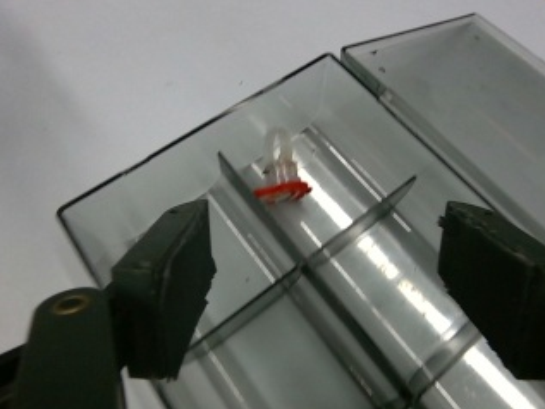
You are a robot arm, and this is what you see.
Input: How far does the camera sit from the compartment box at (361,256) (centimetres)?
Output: 16.5 centimetres
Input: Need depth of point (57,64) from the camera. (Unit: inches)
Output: 8.6 inches
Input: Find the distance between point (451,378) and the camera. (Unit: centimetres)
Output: 14.3 centimetres
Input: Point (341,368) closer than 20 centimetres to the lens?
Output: Yes
